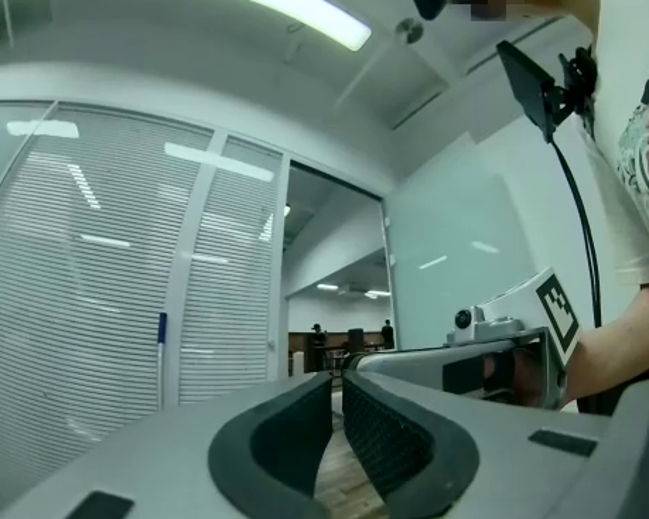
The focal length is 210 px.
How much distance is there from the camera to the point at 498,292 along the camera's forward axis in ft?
3.305

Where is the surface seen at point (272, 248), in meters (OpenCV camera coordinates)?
(-0.311, -0.068, 1.253)

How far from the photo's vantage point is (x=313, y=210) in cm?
414.2

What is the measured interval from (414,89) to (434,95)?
0.920 ft

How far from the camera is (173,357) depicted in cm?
81.1

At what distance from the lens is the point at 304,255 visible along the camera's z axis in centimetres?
435.7

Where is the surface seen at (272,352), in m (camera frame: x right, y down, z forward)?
(-0.278, 0.492, 1.055)

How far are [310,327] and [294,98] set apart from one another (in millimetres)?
4356

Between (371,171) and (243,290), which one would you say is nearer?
(243,290)

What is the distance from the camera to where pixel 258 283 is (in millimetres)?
1143

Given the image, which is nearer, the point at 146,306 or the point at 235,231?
the point at 146,306

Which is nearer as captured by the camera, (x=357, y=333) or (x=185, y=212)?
(x=185, y=212)

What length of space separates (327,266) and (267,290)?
2.442m

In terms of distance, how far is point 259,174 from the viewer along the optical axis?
1363mm

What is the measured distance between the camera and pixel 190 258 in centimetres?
99.0

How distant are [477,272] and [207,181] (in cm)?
171.7

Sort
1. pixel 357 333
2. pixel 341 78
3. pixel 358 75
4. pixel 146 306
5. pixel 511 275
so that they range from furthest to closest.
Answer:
pixel 357 333, pixel 341 78, pixel 358 75, pixel 511 275, pixel 146 306

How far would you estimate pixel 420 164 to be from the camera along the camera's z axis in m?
2.151

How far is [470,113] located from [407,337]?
220.3 centimetres

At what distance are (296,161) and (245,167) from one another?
0.409 meters

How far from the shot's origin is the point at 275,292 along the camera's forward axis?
1.177 metres

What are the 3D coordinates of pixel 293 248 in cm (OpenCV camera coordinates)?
(-72.0, -26.4, 491.2)

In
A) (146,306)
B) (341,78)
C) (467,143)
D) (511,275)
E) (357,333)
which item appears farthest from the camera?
(357,333)
